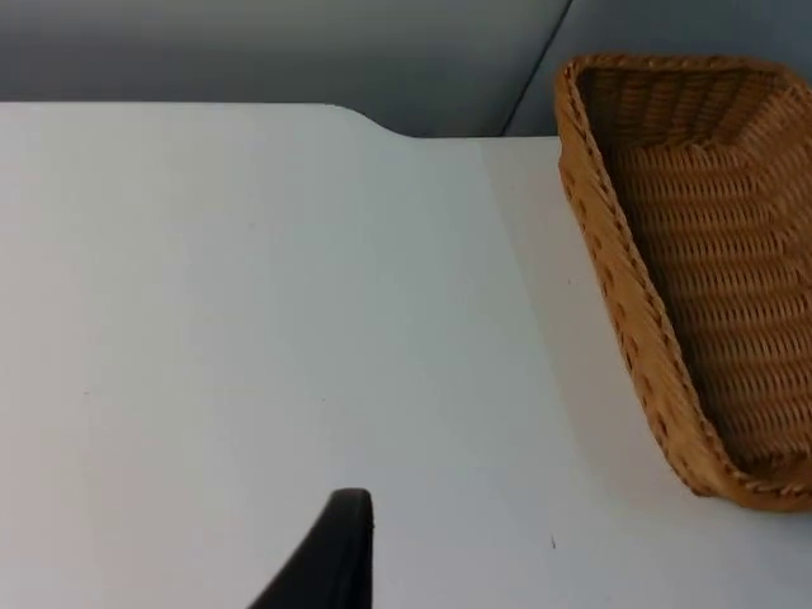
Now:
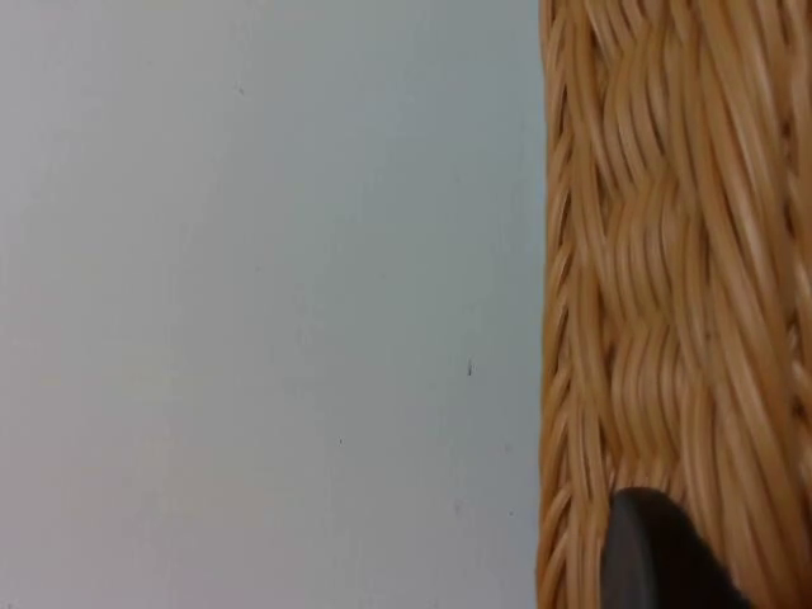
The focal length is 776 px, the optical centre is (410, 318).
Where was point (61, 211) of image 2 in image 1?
[237, 514]
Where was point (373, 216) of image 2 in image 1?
[448, 438]
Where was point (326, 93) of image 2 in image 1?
[389, 363]
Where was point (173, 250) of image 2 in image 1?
[314, 515]
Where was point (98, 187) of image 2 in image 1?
[256, 489]
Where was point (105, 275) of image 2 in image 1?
[276, 549]
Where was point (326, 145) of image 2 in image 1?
[399, 400]
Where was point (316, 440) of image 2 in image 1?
out of view
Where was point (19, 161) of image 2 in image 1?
[204, 490]
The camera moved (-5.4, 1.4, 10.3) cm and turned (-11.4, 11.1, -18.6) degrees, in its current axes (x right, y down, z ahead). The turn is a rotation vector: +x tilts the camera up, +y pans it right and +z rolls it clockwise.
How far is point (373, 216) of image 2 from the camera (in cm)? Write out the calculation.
Same point in image 1: (448, 438)
Lens distortion: small
With the camera's turn undone = (448, 438) rotated by (11.4, -11.1, 18.6) degrees = (284, 267)
Parallax in x = 284 - 373 = -89 px
Pixels from centre = 284 - 410 = -126 px
Depth = (focal length × move right - pixels from centre × move ahead) / parallax = (776 × (-5.4) - (-126) × 10.3) / (-89) = (-4190.4 - (-1297.8)) / (-89) = -2892.6 / (-89) = 32.5 cm
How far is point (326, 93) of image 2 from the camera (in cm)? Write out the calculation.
Same point in image 1: (389, 363)
Lens distortion: small
With the camera's turn undone = (389, 363) rotated by (11.4, -11.1, 18.6) degrees = (249, 175)
Parallax in y = 175 - 93 = 82 px
Pixels from centre = 175 - 318 = -143 px
Depth = (focal length × move down - pixels from centre × move ahead) / parallax = (776 × 1.4 - (-143) × 10.3) / 82 = (1086.4 - (-1472.9)) / 82 = 2559.3 / 82 = 31.2 cm
